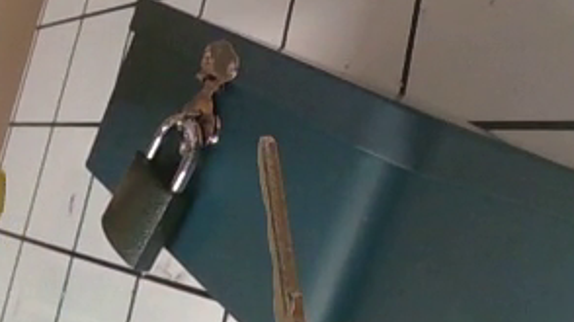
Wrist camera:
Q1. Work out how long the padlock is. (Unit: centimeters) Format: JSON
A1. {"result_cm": 5}

